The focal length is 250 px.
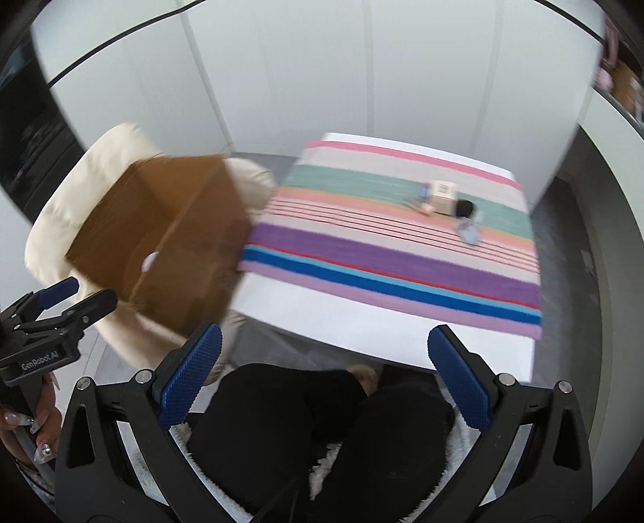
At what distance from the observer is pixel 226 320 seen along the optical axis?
441mm

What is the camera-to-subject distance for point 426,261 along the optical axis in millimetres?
409

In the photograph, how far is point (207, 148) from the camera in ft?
4.058

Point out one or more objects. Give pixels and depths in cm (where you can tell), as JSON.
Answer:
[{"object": "open cardboard box", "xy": [173, 225]}, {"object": "striped cloth", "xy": [382, 258], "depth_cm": 42.2}, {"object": "small beige cube", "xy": [441, 197], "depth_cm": 42.7}, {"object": "white table", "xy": [382, 334], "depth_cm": 35.5}]

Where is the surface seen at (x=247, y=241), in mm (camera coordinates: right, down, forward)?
(-150, -25, 475)

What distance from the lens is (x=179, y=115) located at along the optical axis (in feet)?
3.138

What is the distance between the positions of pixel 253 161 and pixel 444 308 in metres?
1.329

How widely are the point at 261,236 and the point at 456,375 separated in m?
0.439

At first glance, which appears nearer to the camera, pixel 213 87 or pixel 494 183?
pixel 494 183

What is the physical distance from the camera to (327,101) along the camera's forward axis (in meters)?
0.949

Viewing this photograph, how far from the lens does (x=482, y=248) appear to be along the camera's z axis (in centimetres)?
40.8

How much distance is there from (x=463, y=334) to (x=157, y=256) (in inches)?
17.81

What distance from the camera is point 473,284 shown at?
374mm

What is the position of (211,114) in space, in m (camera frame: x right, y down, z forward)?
(-0.643, -0.803, 1.151)

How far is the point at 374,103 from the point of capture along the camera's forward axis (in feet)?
2.891

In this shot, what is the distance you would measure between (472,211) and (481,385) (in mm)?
470

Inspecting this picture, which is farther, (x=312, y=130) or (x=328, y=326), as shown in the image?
(x=312, y=130)

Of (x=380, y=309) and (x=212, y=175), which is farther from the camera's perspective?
(x=380, y=309)
